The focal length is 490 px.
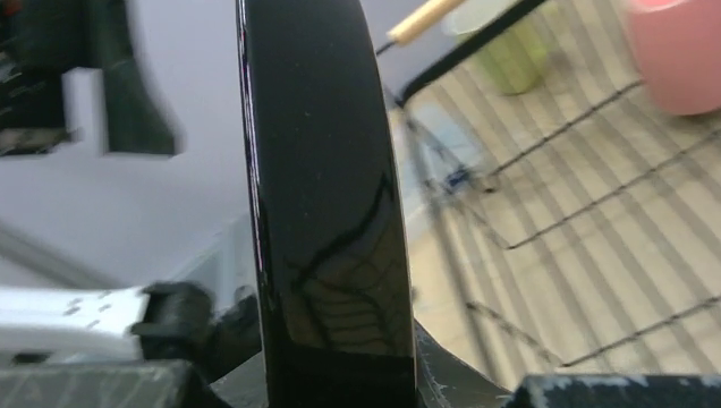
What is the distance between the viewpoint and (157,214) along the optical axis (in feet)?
2.653

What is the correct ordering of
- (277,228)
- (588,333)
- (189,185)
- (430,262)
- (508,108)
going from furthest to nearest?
(189,185), (508,108), (430,262), (588,333), (277,228)

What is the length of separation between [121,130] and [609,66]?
0.478 metres

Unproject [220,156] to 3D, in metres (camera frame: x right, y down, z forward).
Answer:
(-0.218, -0.074, 0.768)

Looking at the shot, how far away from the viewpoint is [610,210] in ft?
1.392

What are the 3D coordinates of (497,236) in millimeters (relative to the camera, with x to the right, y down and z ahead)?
(136, 32, 488)

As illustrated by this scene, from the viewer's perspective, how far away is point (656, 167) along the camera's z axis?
1.373 feet

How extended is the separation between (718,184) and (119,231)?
0.809 meters

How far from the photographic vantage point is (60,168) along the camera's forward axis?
2.383ft

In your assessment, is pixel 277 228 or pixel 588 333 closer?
pixel 277 228

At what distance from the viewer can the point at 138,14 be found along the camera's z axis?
0.622m

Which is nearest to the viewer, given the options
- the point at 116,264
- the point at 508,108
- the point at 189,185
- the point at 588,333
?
the point at 588,333

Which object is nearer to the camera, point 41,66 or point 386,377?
point 386,377

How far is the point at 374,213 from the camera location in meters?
0.072

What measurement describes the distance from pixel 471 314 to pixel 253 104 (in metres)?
0.423

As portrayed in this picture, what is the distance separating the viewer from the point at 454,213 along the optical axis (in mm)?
540

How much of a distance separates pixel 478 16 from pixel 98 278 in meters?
0.753

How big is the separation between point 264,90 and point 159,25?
0.657 m

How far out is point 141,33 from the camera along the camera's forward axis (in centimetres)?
63.7

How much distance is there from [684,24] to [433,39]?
0.404 metres

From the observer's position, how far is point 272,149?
0.211 ft

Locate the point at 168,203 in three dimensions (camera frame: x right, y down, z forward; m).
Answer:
(-0.312, -0.001, 0.801)

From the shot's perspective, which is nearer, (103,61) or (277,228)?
(277,228)
